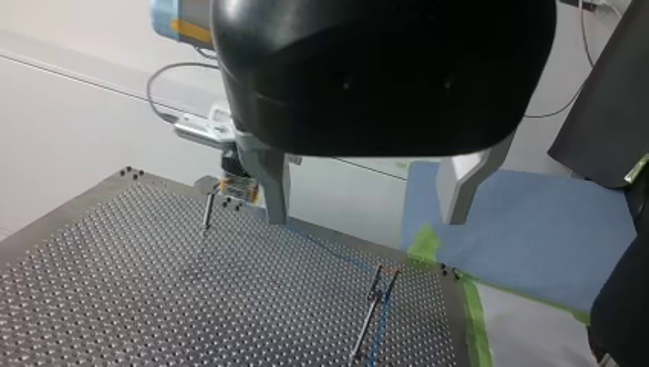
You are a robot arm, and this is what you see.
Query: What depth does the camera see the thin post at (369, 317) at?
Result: 0.710 meters
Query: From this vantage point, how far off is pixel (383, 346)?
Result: 0.773 meters
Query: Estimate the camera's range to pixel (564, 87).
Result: 1.524 meters
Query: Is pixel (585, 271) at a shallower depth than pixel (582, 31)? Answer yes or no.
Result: Yes
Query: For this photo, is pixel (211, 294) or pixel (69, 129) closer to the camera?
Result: Pixel (211, 294)
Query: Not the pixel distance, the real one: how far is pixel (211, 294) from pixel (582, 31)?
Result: 1.384 meters
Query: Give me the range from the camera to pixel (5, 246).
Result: 0.730 meters
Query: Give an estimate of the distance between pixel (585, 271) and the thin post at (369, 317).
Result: 0.805 meters
